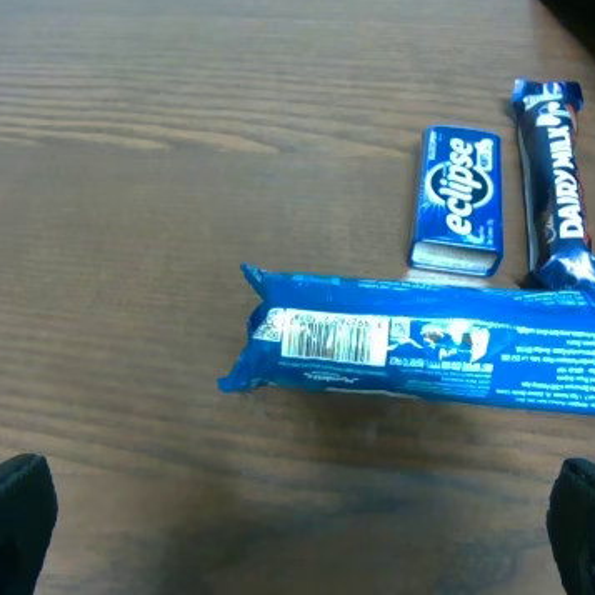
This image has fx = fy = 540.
If the camera were level and pointing due south, would the small blue mint box seen at (x=457, y=230) be toward the east or west? West.
As the camera sees it, are both 'the gripper isn't right of the dark blue chocolate bar seen at (x=547, y=102)' and 'the dark blue chocolate bar seen at (x=547, y=102) isn't left of the gripper' true? Yes.
Would turning the camera left swing it toward or away from the dark blue chocolate bar seen at (x=547, y=102)? Away from.
Under the rule 'ignore the long blue biscuit bar seen at (x=580, y=352) unless it is the nearer of it and the dark blue chocolate bar seen at (x=547, y=102) to the lens', is the long blue biscuit bar seen at (x=580, y=352) ignored? No.
